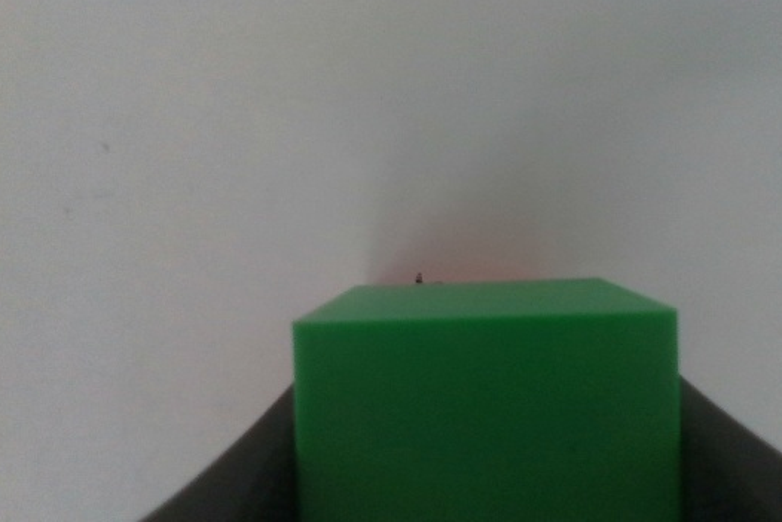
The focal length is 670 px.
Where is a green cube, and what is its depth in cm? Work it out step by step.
Location: (488, 396)
Edge pixels: (295, 400), (680, 400)
Apparent span = 680 − 295 = 385 px
True span ≈ 5.3 cm
Depth = focal length × true span ÷ apparent span = 670 × 5.3 ÷ 385 = 9.2 cm
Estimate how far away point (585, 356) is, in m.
0.088
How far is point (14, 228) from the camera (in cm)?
16.8
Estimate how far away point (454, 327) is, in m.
0.087
